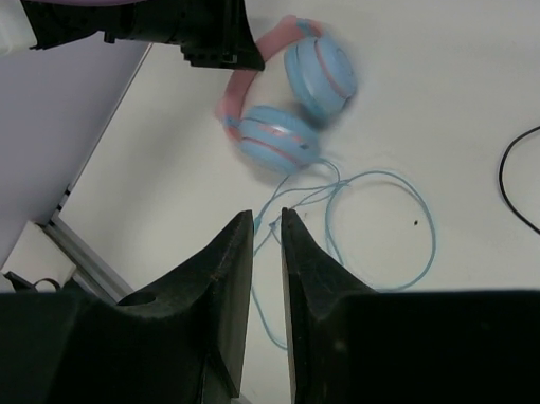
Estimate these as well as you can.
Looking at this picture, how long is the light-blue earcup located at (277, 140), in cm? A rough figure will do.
I'd guess 9 cm.
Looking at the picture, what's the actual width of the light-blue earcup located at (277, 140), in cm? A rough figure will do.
The light-blue earcup located at (277, 140): about 6 cm.
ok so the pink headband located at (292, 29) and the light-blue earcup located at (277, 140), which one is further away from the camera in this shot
Farther: the pink headband
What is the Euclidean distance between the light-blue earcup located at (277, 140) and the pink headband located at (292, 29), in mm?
Around 182 mm.
